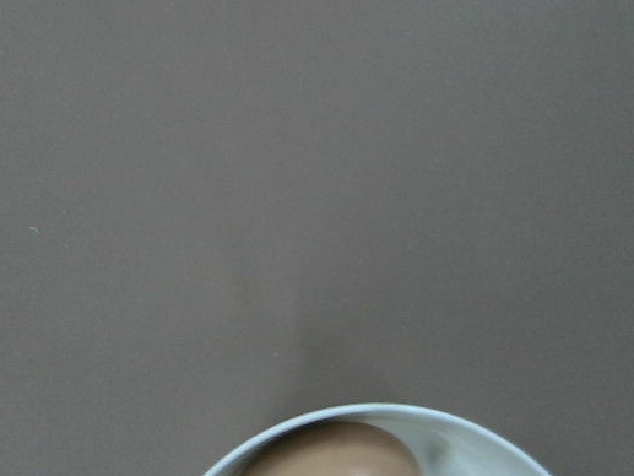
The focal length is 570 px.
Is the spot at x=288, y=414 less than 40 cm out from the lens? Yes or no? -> yes
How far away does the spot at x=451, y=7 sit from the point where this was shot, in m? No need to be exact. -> 0.21 m
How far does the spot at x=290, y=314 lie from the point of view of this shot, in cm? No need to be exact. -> 19 cm
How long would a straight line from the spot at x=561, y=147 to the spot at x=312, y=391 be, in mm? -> 121 mm
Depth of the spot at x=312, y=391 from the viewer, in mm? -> 189 mm
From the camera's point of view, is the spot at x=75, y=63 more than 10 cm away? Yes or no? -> yes
